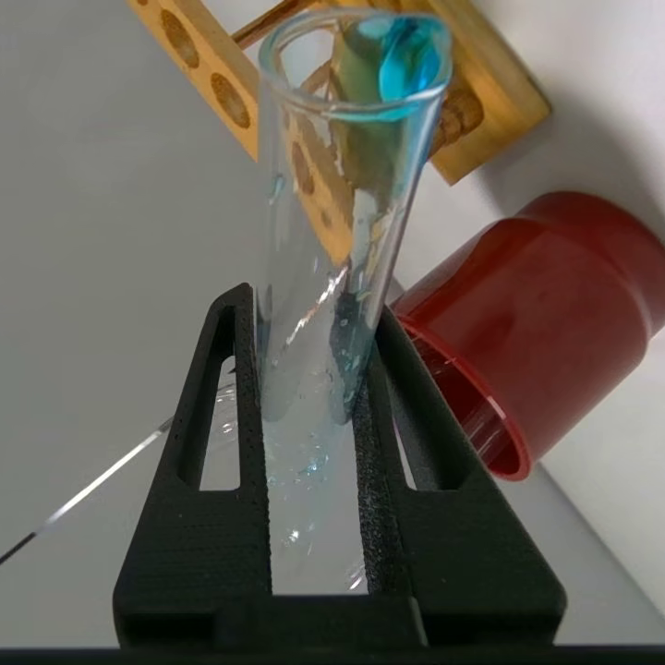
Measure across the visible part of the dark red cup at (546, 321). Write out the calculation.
Real span: about 7.3 cm
Endpoints: (475, 236), (607, 393)
Apparent span = sqrt((607 - 475)^2 + (393 - 236)^2) = 205 px
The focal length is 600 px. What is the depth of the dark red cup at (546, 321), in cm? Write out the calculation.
Depth = focal length * real span / apparent span = 600 * 7.3 / 205 = 21.4 cm
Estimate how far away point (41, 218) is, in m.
0.41
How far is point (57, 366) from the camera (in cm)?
40.7
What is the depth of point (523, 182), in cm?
25.0
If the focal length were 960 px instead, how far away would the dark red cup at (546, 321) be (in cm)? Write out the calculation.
Depth = focal length * real span / apparent span = 960 * 7.3 / 205 = 34.2 cm
